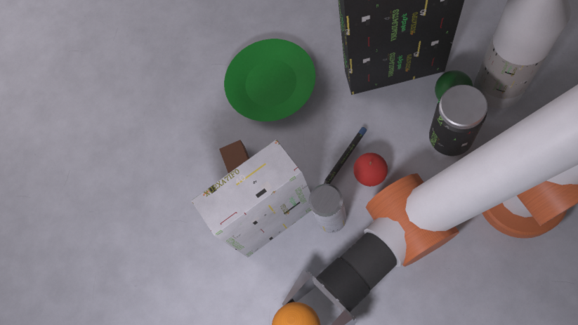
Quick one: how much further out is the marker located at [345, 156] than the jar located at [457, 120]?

~14 centimetres

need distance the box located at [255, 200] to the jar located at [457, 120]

~34 centimetres

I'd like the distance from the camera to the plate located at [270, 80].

~100 centimetres

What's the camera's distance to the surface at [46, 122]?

~105 centimetres

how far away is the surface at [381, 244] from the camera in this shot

~77 centimetres

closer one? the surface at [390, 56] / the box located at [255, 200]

The box located at [255, 200]

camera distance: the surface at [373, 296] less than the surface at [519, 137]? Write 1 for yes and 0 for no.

0

